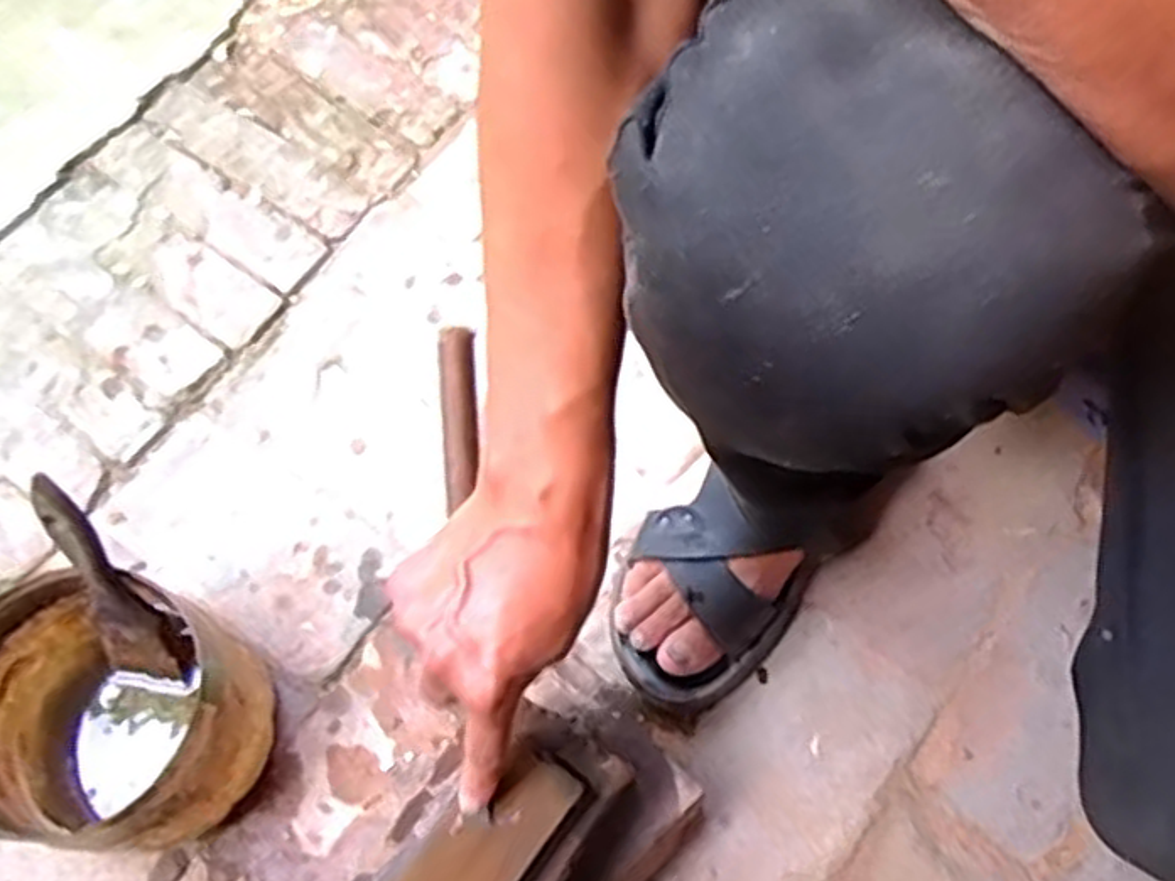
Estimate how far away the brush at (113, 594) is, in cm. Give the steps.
Opposite edges: (30, 499), (194, 679)
True size across the view ≈ 14.0 cm
Apparent size = √((194 - 30)² + (679 - 499)²) = 244 px
Focal length ≈ 1010 px
Depth = focal length × true size / apparent size = 1010 × 14.0 / 244 = 58.0 cm
